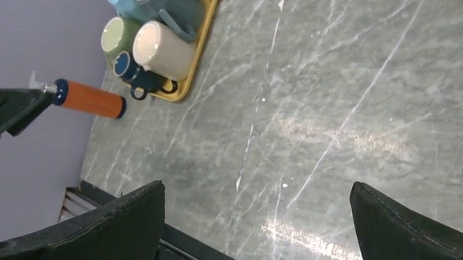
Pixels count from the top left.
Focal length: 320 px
Prompt: Looking at the picture, what's the actual width of the mug @ x=161, y=52?
(A) 0.05m
(B) 0.13m
(C) 0.08m
(D) 0.03m
Response: (C) 0.08m

Prompt: Next, the distance between the handle @ x=189, y=35 and the yellow tray @ x=210, y=0.
(A) 0.17m
(B) 0.09m
(C) 0.05m
(D) 0.02m
Response: (B) 0.09m

Prompt: Measure the mug @ x=161, y=52 for me, longest side.
(A) 0.16m
(B) 0.11m
(C) 0.05m
(D) 0.07m
Response: (B) 0.11m

